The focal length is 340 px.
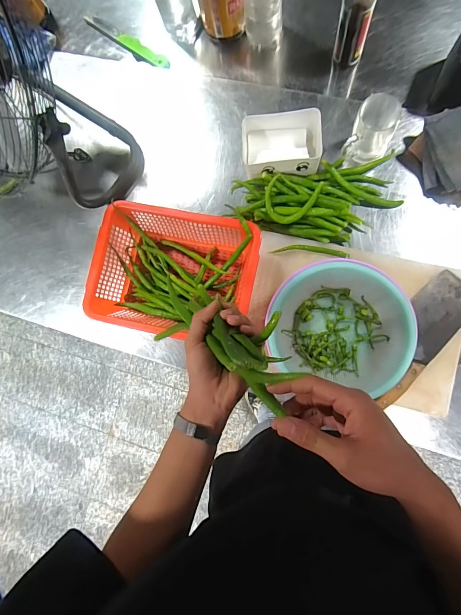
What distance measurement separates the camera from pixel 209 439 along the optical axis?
16.06 inches

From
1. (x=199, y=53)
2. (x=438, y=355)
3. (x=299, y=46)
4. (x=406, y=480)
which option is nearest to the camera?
(x=406, y=480)

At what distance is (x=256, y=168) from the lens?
2.407ft

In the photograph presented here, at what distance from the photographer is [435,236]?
0.724 m

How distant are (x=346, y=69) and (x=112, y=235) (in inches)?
27.38

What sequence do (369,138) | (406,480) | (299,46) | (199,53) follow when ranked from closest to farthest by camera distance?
(406,480) → (369,138) → (299,46) → (199,53)

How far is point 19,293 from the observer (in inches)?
33.86

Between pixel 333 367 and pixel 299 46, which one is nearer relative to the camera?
pixel 333 367

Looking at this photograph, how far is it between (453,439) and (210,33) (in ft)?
3.587

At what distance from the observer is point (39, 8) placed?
911 mm

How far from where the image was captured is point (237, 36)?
2.803 feet

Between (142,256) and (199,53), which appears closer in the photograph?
(142,256)

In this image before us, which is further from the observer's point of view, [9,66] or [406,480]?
[9,66]

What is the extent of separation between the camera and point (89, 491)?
1591 millimetres

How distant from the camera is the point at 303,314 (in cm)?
69.4

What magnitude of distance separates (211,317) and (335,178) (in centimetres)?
47.4

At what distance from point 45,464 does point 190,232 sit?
58.31 inches

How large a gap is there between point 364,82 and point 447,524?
898mm

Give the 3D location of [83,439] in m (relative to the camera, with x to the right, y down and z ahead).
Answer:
(-0.700, 0.626, 1.617)

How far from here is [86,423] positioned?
1621 millimetres

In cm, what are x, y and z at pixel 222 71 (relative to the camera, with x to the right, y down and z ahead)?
(-2.2, -65.3, 94.1)

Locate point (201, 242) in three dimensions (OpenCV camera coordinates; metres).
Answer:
(-0.067, -0.151, 0.793)

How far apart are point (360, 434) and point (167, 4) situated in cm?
97.7
